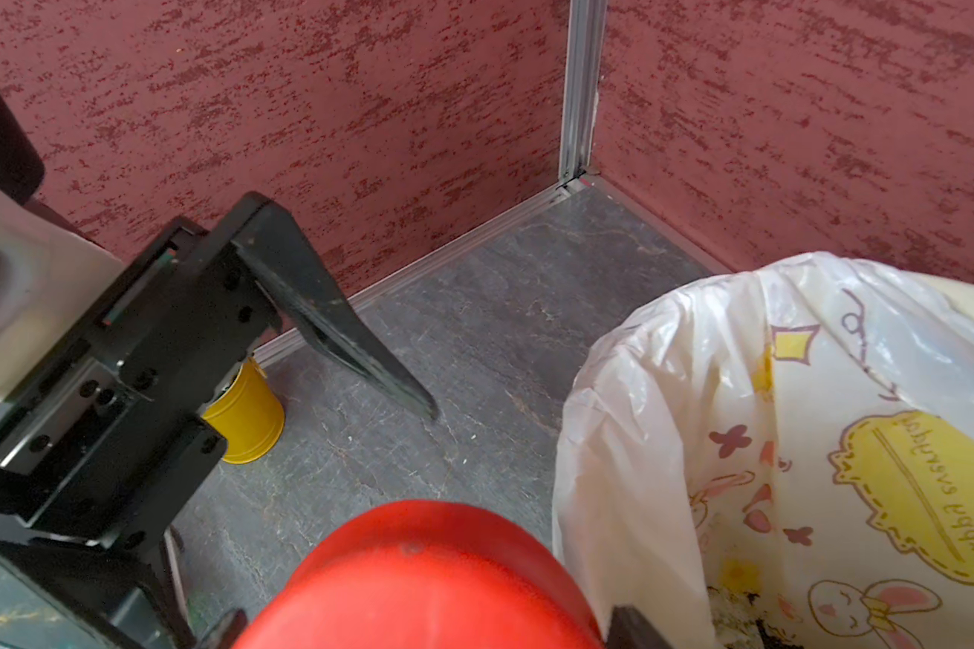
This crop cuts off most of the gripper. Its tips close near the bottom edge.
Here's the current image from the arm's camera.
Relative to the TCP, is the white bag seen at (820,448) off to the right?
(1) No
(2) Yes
(2) Yes

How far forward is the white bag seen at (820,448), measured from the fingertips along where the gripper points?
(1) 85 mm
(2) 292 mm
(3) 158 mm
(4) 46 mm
(3) 158 mm

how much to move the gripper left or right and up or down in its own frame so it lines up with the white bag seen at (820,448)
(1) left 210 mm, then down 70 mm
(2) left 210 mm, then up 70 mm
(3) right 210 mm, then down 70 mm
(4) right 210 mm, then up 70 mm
(3) right 210 mm, then down 70 mm

